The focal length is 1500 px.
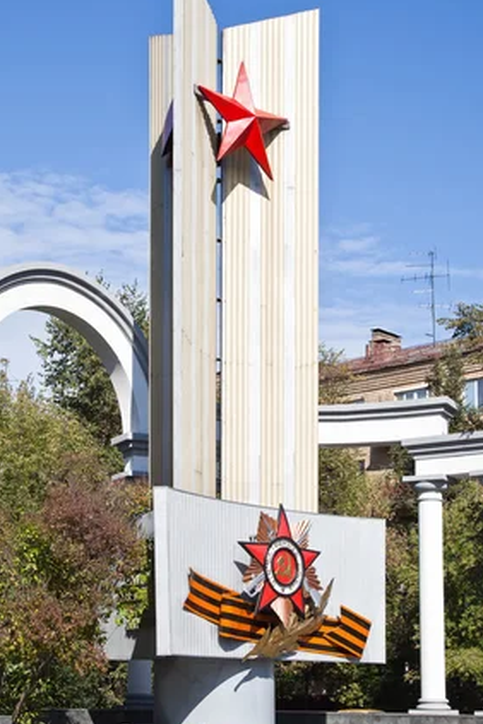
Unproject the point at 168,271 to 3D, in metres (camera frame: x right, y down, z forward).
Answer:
(-1.19, -1.49, 24.69)

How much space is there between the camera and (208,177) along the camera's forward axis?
949 inches

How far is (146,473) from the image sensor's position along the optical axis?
2605 centimetres

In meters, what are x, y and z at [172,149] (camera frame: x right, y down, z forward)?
(-1.14, -3.50, 24.89)

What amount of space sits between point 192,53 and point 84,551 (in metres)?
7.92

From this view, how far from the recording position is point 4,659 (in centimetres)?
2207

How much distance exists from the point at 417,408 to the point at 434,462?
1.16 m

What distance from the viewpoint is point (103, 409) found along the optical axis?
49.6 m

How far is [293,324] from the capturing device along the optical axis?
25.1 meters

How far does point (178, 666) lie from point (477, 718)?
319 inches

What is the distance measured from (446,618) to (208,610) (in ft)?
54.3

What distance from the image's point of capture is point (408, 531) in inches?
1763

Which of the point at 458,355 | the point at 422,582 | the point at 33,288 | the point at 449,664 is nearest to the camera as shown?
the point at 33,288

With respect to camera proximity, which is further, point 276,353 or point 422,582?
point 422,582

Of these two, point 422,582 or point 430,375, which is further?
point 430,375

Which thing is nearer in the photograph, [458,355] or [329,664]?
[329,664]

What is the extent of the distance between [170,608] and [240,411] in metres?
4.19

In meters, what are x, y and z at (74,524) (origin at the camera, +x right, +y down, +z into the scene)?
(-2.42, 2.36, 21.66)

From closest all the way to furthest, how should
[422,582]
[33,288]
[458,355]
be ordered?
[33,288], [422,582], [458,355]

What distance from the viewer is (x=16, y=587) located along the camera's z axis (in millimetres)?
21814

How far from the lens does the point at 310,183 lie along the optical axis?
83.7ft

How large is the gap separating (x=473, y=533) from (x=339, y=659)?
1520 cm

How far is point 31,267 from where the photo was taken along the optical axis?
73.7 ft
